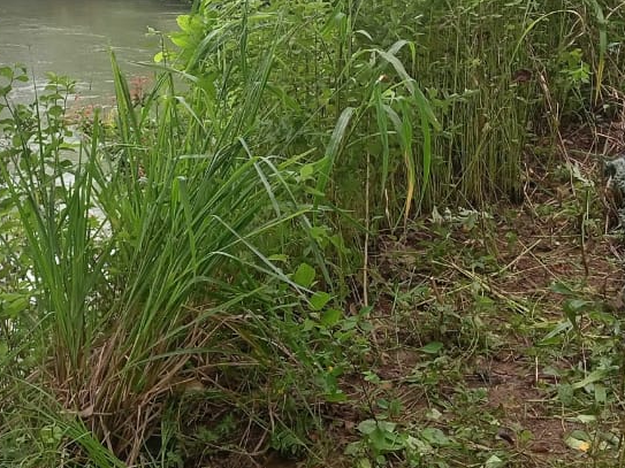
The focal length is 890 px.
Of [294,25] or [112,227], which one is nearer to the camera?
[112,227]

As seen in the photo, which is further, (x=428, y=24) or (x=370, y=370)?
(x=428, y=24)

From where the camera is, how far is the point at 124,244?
118 cm

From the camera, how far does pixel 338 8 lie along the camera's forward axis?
148cm

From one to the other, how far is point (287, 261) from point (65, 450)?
1.31 feet

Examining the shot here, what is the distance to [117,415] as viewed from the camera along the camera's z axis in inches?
46.1

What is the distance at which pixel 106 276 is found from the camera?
3.87 ft

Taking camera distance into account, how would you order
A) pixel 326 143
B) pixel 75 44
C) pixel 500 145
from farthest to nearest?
1. pixel 75 44
2. pixel 500 145
3. pixel 326 143

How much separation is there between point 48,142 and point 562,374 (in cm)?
80

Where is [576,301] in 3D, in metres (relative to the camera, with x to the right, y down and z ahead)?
(0.41, 0.10, 1.44)

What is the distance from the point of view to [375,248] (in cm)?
160

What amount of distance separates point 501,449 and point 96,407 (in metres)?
0.51

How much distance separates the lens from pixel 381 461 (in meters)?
1.16

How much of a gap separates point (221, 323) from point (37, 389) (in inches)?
9.7

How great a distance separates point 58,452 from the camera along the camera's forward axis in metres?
1.12

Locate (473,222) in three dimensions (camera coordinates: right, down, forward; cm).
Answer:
(28, -2, 160)

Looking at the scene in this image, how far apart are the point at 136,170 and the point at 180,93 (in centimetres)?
30

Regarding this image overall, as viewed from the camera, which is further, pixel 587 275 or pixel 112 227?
pixel 587 275

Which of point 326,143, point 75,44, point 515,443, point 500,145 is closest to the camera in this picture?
point 515,443

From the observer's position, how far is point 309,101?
1506 millimetres

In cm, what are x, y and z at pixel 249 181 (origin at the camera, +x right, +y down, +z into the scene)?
(-9, -7, 119)

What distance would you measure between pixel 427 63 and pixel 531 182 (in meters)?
0.32

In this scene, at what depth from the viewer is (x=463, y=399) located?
1.27 m
